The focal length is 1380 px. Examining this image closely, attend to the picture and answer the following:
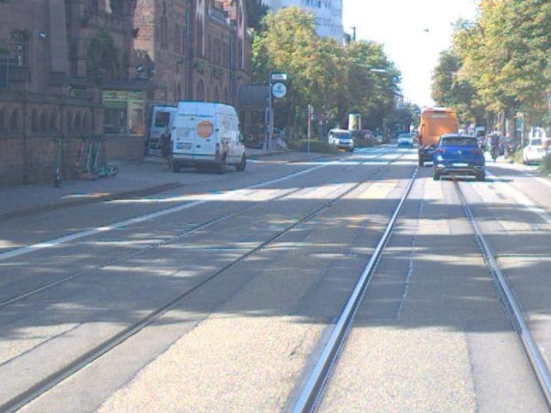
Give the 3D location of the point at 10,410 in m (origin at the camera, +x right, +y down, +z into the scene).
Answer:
(-1.44, 1.06, 7.89)

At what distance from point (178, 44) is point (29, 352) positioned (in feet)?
228

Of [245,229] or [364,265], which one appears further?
[245,229]

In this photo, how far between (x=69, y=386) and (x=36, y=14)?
150 ft

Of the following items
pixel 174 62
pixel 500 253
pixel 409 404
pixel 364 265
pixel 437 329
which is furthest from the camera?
pixel 174 62

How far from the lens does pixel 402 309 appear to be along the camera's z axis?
39.3 feet

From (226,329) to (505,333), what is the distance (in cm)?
213

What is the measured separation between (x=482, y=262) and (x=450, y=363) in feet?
23.7

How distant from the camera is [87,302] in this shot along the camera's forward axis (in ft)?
40.7

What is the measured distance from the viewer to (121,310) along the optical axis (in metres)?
11.9

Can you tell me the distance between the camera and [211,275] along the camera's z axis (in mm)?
14850

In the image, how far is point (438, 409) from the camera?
7596 millimetres

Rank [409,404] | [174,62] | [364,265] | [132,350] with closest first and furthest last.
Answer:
1. [409,404]
2. [132,350]
3. [364,265]
4. [174,62]

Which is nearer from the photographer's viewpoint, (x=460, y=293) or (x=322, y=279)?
(x=460, y=293)

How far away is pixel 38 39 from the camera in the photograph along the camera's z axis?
2076 inches

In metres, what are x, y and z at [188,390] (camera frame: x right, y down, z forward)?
(-0.50, 1.03, 8.33)

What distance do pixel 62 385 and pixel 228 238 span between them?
37.8 ft

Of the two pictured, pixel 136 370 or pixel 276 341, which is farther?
pixel 276 341

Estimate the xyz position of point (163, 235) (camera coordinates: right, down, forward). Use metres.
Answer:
(-1.62, 0.39, 20.73)

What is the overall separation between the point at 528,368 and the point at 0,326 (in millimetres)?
4281

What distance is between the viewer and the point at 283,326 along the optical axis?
1092 centimetres

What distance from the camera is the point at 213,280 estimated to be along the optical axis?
47.3 feet

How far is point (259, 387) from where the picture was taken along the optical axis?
27.6ft
